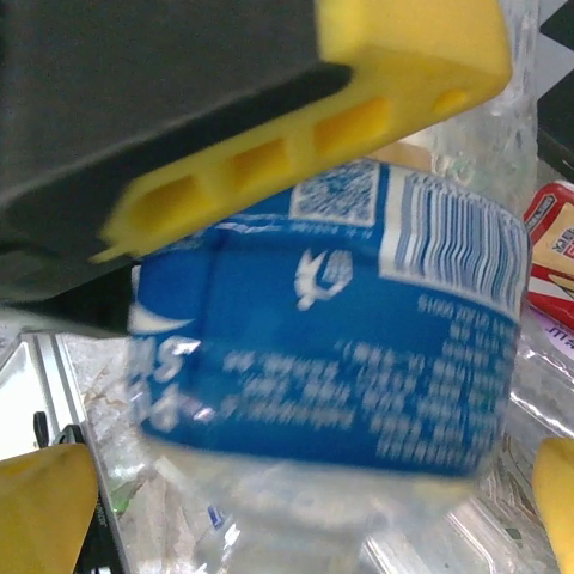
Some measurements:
**fingers to the blue label how far
Tell me briefly.**
41 millimetres.

